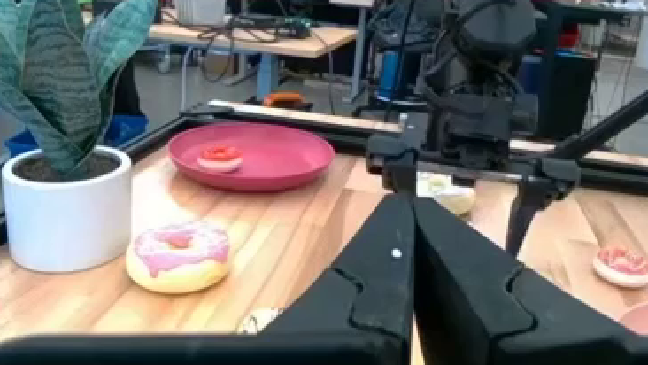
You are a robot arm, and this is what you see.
1. Along the approach direction, how far is the pink donut @ (181, 252) past the fingertips? Report lengths in centimetres.
28.5 cm
2. vertical distance from gripper axis to the pink donut @ (181, 252) (tool frame)? Report lengths in centimetres.
down 18.5 cm
3. Which way should the end effector shift to line up with the pink donut @ (181, 252), left or right?
left
